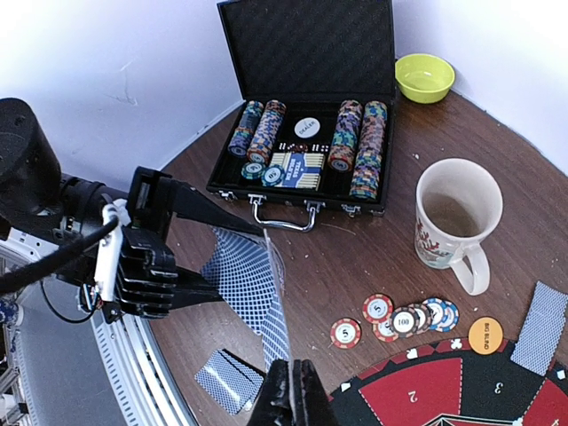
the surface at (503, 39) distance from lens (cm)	32.8
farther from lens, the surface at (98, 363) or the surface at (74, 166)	surface at (74, 166)
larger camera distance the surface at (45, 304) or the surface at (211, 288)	surface at (45, 304)
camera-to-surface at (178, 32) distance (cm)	49.8
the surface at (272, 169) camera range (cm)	48.4
